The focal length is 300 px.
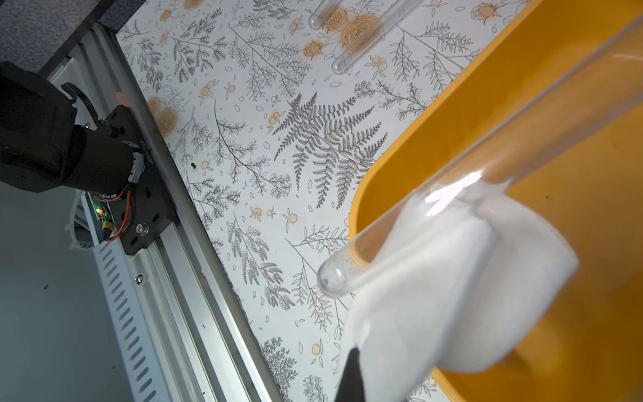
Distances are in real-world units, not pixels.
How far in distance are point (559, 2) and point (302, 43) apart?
0.24m

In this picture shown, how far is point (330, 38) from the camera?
32.0 centimetres

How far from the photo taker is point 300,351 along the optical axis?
10.16 inches

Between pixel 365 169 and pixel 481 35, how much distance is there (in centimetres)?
15.0

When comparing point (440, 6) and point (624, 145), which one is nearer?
point (624, 145)

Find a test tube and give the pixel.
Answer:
(551, 120)

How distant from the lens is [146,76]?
45.2 centimetres

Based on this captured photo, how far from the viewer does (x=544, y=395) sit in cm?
15.4

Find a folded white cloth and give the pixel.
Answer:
(443, 294)

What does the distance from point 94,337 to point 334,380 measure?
28.6 cm

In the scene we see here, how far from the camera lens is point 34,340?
41.6 cm

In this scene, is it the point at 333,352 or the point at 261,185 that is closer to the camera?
the point at 333,352

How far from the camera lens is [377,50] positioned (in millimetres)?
289

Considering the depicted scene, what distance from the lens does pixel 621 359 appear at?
13.0 cm

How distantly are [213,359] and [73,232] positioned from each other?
26.8cm

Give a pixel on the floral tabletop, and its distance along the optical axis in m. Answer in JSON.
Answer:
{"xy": [256, 115], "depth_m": 0.342}

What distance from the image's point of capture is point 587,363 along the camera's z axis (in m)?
0.15

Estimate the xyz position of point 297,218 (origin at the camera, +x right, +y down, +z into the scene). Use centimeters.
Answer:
(-2.0, 1.5, 28.8)

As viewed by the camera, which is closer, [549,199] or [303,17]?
[549,199]

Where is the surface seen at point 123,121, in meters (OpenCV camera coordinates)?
(-0.253, -0.098, 0.435)
